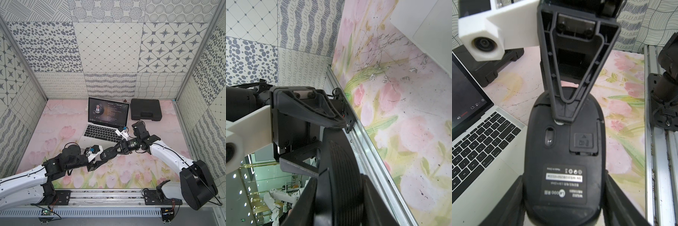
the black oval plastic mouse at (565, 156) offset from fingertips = right by 0.1 cm / up by 3.0 cm / back by 0.6 cm
